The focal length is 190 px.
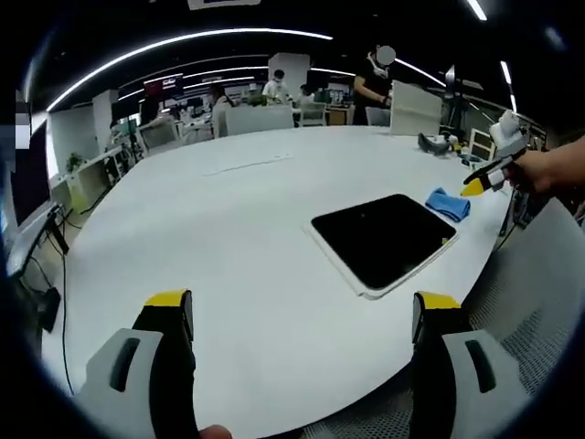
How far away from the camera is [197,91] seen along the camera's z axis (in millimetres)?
3796

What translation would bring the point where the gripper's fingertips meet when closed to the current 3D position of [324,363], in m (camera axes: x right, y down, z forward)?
(0.026, 0.083, 0.020)

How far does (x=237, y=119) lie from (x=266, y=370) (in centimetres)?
127.8

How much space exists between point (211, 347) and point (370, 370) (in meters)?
0.160

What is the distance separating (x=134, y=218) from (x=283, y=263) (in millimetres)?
433

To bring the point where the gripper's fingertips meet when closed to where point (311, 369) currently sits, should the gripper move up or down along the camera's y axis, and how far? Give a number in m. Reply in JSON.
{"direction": "down", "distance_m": 0.087}

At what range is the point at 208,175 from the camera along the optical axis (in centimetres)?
55.1

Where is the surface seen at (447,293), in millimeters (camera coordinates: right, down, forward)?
(195, 95, 188)

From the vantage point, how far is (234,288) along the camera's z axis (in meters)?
0.221

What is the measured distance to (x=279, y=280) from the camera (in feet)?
0.757

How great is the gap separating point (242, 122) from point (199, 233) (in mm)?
1038

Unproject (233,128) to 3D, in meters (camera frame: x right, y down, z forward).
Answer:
(-0.422, -0.589, 1.084)

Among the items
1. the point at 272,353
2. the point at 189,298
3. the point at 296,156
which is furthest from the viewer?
the point at 296,156

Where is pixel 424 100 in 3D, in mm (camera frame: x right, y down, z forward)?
(939, -910, 1017)

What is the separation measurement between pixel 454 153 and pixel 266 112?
123.5 centimetres

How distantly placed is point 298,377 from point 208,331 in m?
0.107

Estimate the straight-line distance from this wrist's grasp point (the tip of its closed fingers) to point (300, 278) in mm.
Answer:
110

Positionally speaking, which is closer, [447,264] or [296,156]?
[447,264]

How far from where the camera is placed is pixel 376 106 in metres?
1.451

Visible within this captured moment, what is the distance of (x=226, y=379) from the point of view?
12.8cm

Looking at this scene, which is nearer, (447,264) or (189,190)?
(447,264)

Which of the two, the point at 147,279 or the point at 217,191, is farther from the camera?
the point at 217,191

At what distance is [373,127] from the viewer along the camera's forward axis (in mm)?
1285

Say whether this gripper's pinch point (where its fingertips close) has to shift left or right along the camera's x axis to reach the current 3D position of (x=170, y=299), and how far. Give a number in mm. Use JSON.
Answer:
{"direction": "left", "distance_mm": 67}

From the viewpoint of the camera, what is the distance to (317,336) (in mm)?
170

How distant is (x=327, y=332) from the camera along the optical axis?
0.567 feet

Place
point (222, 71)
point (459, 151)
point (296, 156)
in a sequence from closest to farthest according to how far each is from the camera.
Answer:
point (296, 156) < point (459, 151) < point (222, 71)
